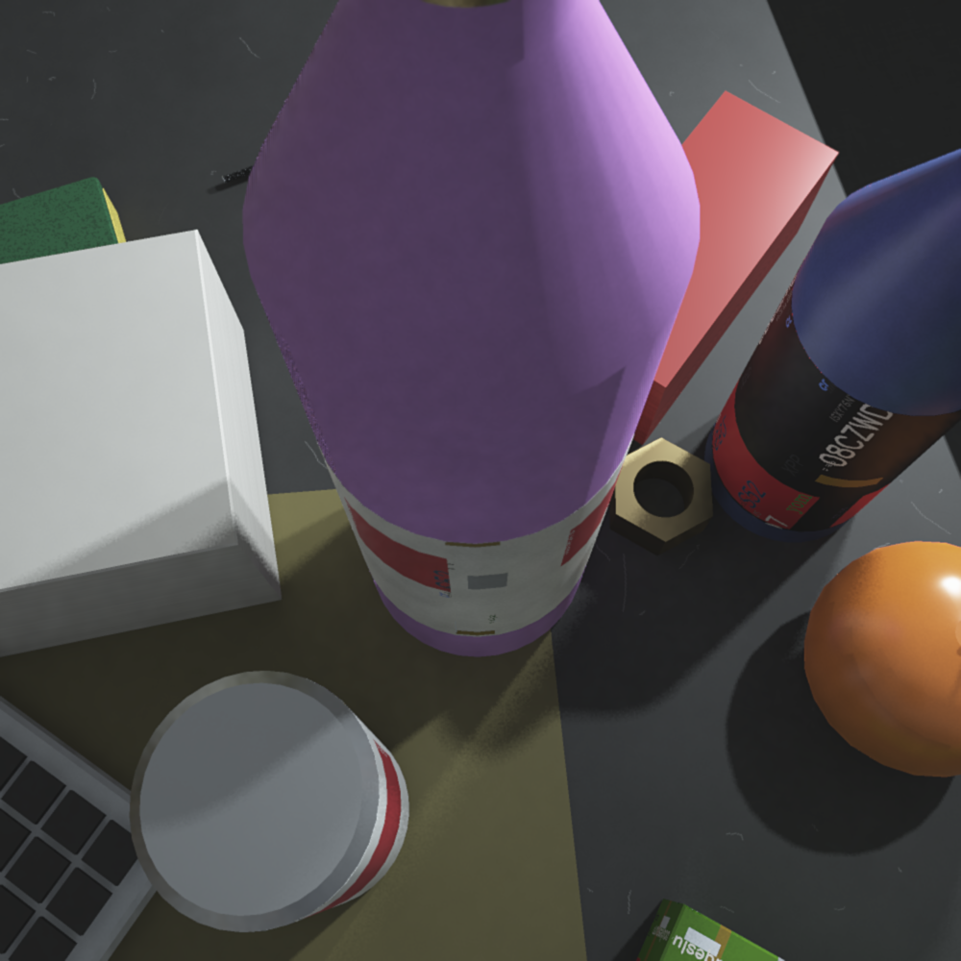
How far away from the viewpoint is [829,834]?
370 mm

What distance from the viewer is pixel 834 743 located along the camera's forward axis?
381mm

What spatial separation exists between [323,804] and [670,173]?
178mm

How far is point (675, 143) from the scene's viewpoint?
0.182m

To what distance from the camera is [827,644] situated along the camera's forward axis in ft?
1.127

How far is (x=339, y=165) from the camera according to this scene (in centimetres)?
15.3

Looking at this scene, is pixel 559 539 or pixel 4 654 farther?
pixel 4 654

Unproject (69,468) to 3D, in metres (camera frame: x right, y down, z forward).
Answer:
(-0.140, -0.004, 0.337)

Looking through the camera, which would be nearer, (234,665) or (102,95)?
(234,665)

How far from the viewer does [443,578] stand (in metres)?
0.283

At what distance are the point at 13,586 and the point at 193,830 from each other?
4.63 inches

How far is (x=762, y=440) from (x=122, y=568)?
224 millimetres

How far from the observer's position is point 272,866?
0.252m

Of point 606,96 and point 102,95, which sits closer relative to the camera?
point 606,96

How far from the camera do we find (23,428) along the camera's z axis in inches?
13.49

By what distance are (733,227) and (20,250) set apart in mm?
303

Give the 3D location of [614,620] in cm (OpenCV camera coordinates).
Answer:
(5.4, 5.6, 39.8)
